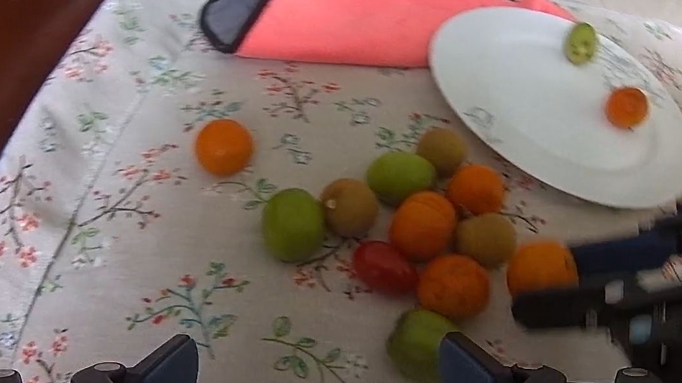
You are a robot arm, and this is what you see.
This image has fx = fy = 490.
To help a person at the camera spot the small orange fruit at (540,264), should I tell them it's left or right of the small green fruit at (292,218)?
right
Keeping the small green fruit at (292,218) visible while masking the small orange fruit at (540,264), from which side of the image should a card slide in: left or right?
right
